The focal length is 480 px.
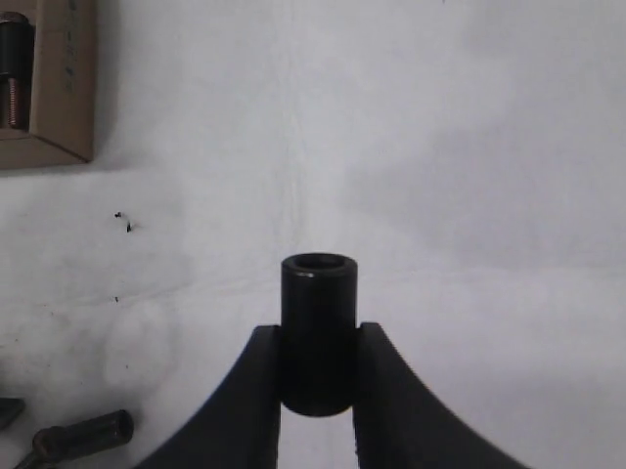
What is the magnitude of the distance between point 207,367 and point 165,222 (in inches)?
3.47

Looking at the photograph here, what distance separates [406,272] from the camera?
0.872 feet

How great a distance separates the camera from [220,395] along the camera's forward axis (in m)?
0.085

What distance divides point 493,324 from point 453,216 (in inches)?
2.41

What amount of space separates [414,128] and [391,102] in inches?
0.82

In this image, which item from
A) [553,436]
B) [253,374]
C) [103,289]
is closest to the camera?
[253,374]

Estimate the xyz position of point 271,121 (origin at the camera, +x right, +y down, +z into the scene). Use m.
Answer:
(-0.027, -0.056, 0.289)

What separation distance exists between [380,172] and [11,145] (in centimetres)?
20.2

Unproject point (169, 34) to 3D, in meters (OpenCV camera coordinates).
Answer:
(-0.093, -0.114, 0.306)

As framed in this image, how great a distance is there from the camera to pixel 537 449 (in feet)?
0.801

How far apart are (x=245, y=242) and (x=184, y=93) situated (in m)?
0.102

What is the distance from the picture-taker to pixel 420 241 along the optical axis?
0.877 feet

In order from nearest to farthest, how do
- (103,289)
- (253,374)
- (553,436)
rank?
(253,374) < (553,436) < (103,289)

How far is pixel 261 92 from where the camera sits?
293 mm

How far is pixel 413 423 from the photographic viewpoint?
0.075 metres

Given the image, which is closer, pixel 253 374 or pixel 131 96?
pixel 253 374

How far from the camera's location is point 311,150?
28.3cm

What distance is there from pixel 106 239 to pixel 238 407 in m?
0.238

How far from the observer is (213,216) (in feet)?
0.932

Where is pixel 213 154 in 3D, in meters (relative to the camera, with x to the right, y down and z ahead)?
(-0.062, -0.036, 0.290)

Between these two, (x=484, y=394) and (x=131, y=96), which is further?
(x=131, y=96)

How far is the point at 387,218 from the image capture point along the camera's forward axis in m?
0.272

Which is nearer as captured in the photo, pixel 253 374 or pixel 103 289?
pixel 253 374
